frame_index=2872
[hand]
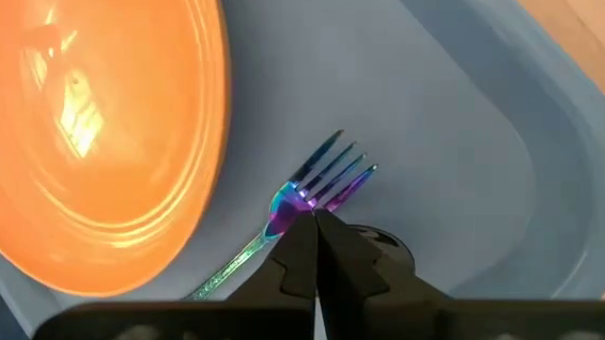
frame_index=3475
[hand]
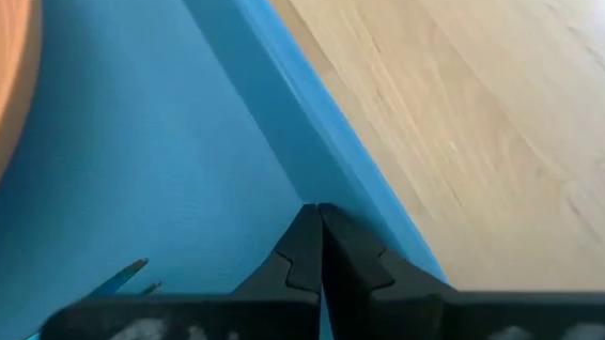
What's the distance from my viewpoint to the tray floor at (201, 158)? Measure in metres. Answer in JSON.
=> {"result_m": 0.12}
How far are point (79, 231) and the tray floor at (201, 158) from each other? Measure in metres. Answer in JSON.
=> {"result_m": 0.05}
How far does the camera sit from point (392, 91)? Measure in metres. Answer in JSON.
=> {"result_m": 0.13}
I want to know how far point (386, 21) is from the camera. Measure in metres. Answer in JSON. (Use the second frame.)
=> {"result_m": 0.14}
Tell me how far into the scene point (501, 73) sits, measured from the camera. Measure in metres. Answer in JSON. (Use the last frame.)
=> {"result_m": 0.14}
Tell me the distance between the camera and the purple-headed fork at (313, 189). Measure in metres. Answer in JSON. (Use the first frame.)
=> {"result_m": 0.16}
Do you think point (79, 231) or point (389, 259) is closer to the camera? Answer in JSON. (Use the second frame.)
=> {"result": "point (389, 259)"}
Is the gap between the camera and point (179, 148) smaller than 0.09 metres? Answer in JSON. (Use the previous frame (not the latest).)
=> {"result": false}
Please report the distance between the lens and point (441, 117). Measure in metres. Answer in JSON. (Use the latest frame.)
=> {"result_m": 0.13}
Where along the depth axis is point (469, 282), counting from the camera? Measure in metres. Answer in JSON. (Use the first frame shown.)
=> {"result_m": 0.15}
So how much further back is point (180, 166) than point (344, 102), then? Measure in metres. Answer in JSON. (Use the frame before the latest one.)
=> {"result_m": 0.03}
